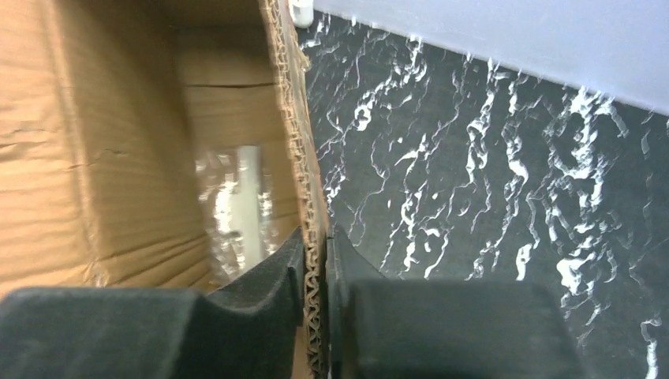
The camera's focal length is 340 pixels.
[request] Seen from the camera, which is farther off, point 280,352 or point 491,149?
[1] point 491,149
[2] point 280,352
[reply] 1
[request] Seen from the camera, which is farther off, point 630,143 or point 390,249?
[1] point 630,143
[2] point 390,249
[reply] 1
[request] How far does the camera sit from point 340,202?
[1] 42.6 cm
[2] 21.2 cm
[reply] 1
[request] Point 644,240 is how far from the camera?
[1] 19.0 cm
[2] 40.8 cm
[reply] 2
